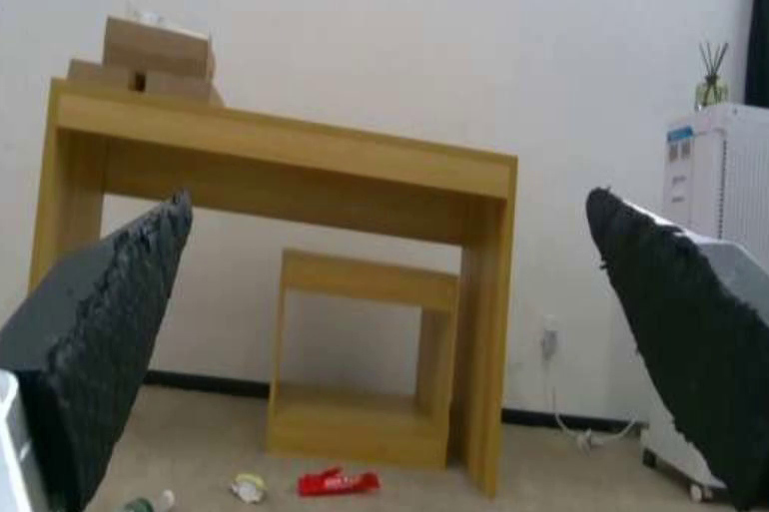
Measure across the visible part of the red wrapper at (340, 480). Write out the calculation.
Real size: about 22.5 cm
Edge pixels: (297, 484), (379, 478)
Apparent size = sqrt((379 - 297)^2 + (484 - 478)^2) = 82 px
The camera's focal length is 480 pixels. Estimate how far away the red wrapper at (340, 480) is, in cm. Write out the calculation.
Distance from the camera = focal length * real size / apparent size = 480 * 22.5 / 82 = 131.7 cm
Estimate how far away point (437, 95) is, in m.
2.10
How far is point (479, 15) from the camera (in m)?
2.13
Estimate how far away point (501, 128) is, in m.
2.13
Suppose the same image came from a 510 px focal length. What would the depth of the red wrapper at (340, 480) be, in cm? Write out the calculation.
Distance from the camera = focal length * real size / apparent size = 510 * 22.5 / 82 = 139.9 cm
